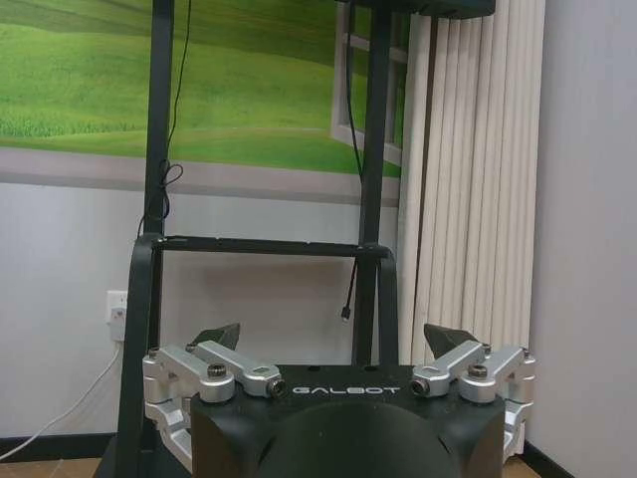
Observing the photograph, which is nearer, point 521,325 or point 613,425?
point 613,425

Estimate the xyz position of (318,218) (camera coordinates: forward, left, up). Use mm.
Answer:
(1072, -11, 64)

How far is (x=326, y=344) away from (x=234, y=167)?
546mm

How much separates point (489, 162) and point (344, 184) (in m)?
0.378

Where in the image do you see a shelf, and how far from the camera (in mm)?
[265, 246], 755 mm

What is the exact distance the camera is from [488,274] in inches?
39.91

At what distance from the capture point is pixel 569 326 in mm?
959

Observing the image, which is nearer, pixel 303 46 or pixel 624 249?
pixel 624 249

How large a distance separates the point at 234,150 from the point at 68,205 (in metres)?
0.428

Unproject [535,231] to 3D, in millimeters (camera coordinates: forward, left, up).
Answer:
(1073, -615, 29)

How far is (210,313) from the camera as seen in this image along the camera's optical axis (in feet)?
3.376

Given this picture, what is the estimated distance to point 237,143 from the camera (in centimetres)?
101.6

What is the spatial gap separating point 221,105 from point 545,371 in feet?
3.623

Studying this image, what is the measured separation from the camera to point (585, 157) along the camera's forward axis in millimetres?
929

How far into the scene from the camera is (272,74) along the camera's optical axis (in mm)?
1021

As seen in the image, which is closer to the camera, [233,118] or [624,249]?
[624,249]

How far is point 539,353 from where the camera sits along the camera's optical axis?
1035mm

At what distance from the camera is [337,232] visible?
1.086m
